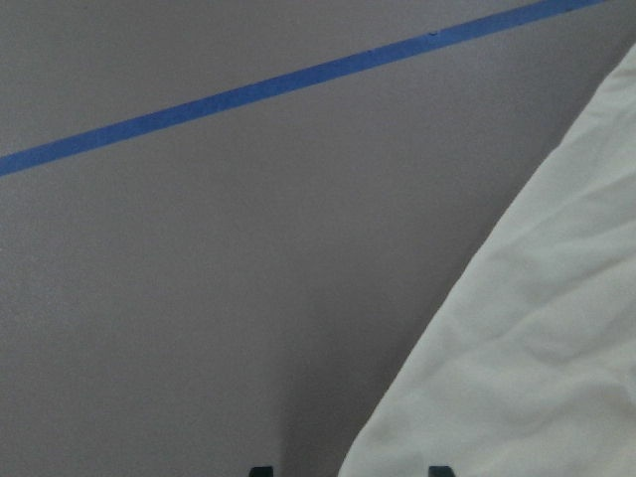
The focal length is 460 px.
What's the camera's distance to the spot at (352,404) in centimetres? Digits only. 17.0
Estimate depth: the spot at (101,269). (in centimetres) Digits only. 19.2
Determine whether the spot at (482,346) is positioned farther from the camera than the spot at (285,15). no
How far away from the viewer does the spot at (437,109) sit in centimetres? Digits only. 20.7
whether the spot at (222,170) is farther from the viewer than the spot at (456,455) yes
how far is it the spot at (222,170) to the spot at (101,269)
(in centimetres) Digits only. 6.5
